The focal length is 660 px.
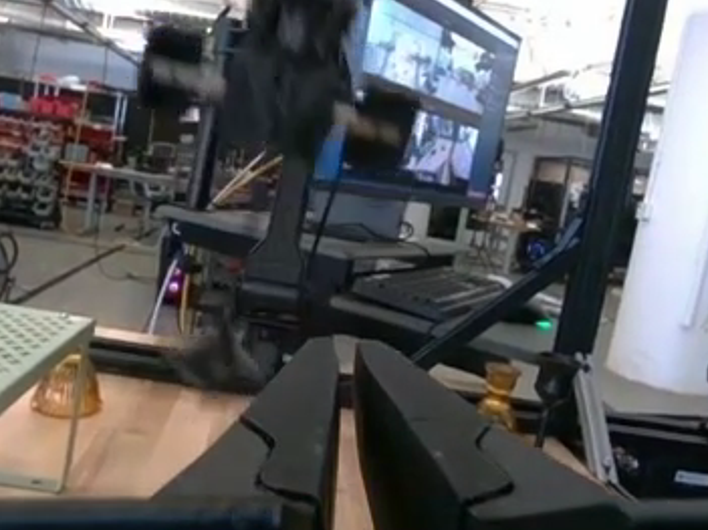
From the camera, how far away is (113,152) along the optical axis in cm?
437.7

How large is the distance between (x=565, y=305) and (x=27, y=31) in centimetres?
477.6

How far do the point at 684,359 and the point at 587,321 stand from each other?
310.6 centimetres

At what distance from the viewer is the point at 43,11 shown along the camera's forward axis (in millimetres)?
4369

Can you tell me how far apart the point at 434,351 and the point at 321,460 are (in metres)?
0.667

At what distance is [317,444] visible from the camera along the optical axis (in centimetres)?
6.9

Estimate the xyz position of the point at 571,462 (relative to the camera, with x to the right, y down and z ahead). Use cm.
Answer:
(21.2, 19.4, 66.9)

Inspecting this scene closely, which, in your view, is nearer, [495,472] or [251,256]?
[495,472]

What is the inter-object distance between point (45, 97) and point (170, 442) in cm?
431.1

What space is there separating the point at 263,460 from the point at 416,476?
0.019 metres

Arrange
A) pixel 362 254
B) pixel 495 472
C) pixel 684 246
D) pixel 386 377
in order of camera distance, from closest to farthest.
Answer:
pixel 495 472 < pixel 386 377 < pixel 362 254 < pixel 684 246

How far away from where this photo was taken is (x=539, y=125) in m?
4.433

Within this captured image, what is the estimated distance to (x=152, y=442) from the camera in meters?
0.565

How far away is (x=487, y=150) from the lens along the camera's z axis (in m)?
1.259

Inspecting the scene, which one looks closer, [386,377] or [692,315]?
[386,377]

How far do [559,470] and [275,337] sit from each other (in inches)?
26.89

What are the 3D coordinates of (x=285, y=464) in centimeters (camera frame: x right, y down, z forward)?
(-0.7, 2.0, 6.5)

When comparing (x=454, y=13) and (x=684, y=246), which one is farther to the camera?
(x=684, y=246)

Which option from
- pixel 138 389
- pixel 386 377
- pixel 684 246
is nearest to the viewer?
pixel 386 377

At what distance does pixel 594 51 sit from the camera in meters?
4.415

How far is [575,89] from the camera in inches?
176.77

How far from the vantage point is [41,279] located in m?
3.192

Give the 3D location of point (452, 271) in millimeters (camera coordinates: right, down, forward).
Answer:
(164, 10, 1138)
